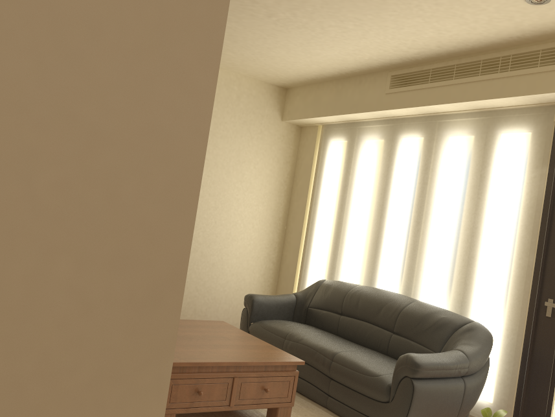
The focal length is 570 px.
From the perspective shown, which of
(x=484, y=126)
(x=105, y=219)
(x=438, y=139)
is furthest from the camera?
(x=438, y=139)

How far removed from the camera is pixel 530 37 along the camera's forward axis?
4.21 metres

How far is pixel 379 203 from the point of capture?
580 cm

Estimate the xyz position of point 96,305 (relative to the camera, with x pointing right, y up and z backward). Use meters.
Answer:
(-0.17, -0.09, -0.54)

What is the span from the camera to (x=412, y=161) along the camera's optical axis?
5509 mm

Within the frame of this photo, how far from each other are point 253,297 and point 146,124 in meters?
5.16

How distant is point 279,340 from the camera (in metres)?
5.10

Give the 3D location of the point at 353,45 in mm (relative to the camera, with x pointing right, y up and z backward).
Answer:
(659, 1409, -4965)

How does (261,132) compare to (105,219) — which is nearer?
(105,219)

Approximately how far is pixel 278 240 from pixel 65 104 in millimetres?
6585

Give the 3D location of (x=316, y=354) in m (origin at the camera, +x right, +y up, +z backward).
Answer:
(0.31, -1.18, -4.66)

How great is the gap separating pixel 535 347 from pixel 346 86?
10.2 ft

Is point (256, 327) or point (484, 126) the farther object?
point (256, 327)

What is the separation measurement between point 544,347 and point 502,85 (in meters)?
1.99

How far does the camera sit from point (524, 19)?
390 centimetres

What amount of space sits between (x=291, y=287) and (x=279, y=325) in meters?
1.57

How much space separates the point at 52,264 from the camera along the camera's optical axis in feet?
1.70

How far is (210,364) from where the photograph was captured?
11.6 ft

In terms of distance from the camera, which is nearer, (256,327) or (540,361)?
(540,361)

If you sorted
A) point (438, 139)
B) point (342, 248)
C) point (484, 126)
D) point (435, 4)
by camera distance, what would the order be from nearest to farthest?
point (435, 4), point (484, 126), point (438, 139), point (342, 248)

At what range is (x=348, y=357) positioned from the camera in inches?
175

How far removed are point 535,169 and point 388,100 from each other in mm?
1574

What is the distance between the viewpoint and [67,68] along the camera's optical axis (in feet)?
1.69
